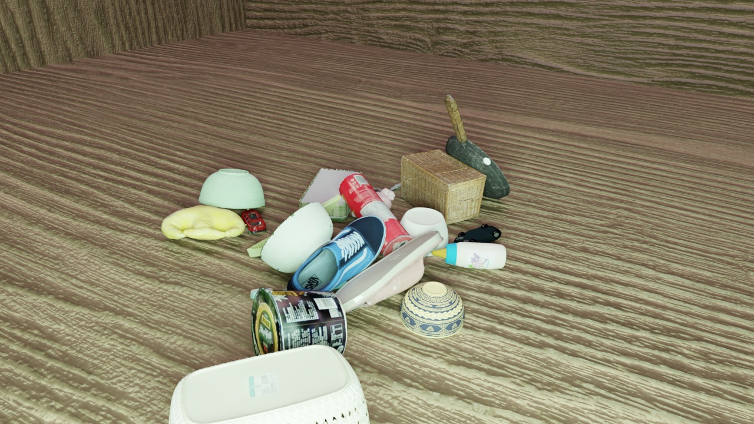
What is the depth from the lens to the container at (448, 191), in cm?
129.2
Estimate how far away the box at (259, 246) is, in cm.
111.2
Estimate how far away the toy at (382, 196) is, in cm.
126.6
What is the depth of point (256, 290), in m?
0.980
